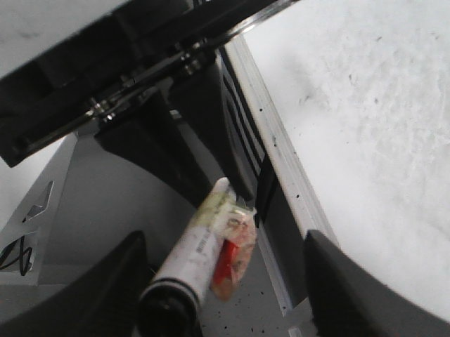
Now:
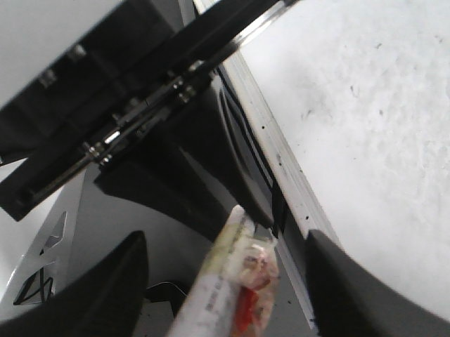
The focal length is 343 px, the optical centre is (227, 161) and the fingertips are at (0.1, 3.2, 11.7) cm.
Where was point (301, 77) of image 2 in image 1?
[302, 64]
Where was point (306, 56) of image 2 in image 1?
[308, 45]
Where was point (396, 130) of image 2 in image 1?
[389, 118]
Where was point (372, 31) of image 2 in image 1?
[373, 25]
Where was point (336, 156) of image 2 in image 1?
[330, 139]
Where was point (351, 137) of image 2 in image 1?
[346, 123]
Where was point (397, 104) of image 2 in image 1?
[392, 93]
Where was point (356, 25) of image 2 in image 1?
[358, 19]
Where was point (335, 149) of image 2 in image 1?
[329, 133]
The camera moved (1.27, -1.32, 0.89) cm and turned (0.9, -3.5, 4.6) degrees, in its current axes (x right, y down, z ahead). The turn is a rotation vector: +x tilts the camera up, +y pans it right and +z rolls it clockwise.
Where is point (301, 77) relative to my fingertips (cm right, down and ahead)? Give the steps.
Match in image 1: (302, 64)
Lens distortion: small
Without the rotation = (302, 64) rotated by (-0.9, 3.5, -4.6) degrees = (316, 62)
Parallax in x = 316 - 301 = 15 px
Pixels from centre = 316 - 227 = 89 px
Depth = (focal length * move right - pixels from centre * move ahead) / parallax = (343 * 1.27 - 89 * 0.89) / 15 = (435.61 - 79.21) / 15 = 356.4 / 15 = 23.8 cm
Right of the camera = (x - centre x) * depth / focal length = (301 - 227) * 23.8 / 343 = 5.1 cm
Down from the camera = (y - centre y) * depth / focal length = (77 - 161) * 23.8 / 343 = -5.8 cm
Offset = (right, down, depth) - fingertips = (5.1, -5.8, 23.8) - (0.1, 3.2, 11.7) = (5.0, -9.0, 12.1) cm
Is that point where the fingertips would close? no
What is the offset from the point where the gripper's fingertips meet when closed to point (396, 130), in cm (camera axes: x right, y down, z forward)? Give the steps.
Match in image 1: (389, 118)
Lens distortion: small
Without the rotation = (389, 118) rotated by (-0.9, 3.5, -4.6) degrees = (411, 108)
Parallax in y = 108 - 130 = -22 px
Pixels from centre = 108 - 161 = -53 px
Depth = (focal length * move down - pixels from centre * move ahead) / parallax = (343 * (-1.32) - (-53) * 0.89) / (-22) = (-452.76 - (-47.17)) / (-22) = -405.59 / (-22) = 18.4 cm
Right of the camera = (x - centre x) * depth / focal length = (396 - 227) * 18.4 / 343 = 9.1 cm
Down from the camera = (y - centre y) * depth / focal length = (130 - 161) * 18.4 / 343 = -1.7 cm
Offset = (right, down, depth) - fingertips = (9.1, -1.7, 18.4) - (0.1, 3.2, 11.7) = (9.0, -4.9, 6.7) cm
Is that point where the fingertips would close? no
